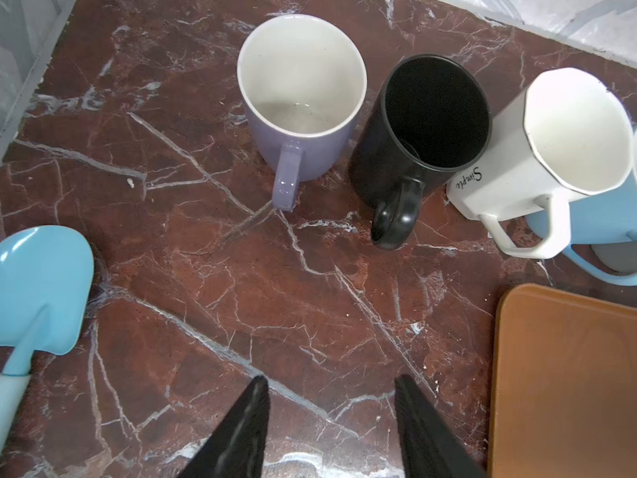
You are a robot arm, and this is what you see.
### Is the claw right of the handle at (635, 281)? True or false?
false

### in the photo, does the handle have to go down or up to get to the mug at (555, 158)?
up

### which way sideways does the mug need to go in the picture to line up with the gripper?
left

